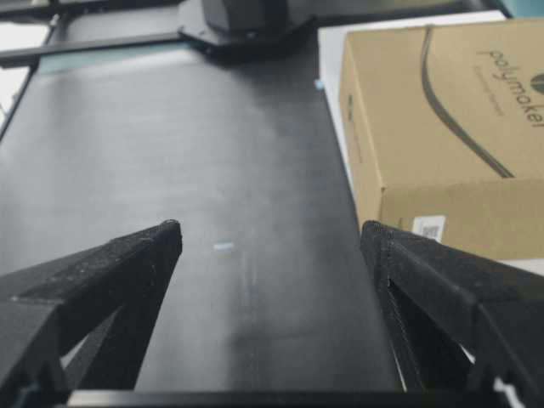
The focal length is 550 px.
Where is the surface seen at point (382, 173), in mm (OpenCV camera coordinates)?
(75, -25, 360)

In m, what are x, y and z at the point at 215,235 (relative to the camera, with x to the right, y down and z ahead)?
(-0.050, 0.022, 0.518)

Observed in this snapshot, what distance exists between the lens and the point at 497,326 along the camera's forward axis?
8.1 cm

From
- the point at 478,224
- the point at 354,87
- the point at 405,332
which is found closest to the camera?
the point at 405,332

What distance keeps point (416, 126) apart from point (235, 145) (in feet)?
0.88

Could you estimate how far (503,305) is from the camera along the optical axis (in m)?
0.09

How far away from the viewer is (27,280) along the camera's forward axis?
0.322 ft

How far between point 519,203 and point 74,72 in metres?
0.65

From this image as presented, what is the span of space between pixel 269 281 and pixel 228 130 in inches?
9.31

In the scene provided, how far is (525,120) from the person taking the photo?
0.39m

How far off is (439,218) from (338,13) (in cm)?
56.4

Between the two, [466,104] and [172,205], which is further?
[172,205]

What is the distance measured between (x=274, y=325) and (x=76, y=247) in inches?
8.51

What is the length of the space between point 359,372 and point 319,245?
0.13 m

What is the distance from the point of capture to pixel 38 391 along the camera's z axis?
0.262 ft

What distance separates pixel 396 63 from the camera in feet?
1.50

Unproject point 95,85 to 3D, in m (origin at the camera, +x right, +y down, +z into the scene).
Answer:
(-0.238, -0.174, 0.758)

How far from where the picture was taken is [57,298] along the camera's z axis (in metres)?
0.09

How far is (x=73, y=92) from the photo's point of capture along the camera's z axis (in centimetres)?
75.0

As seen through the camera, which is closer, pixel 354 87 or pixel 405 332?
pixel 405 332

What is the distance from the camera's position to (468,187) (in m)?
0.35

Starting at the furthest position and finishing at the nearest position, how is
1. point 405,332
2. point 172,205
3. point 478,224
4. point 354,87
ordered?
1. point 172,205
2. point 354,87
3. point 478,224
4. point 405,332

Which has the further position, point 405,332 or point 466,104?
point 466,104
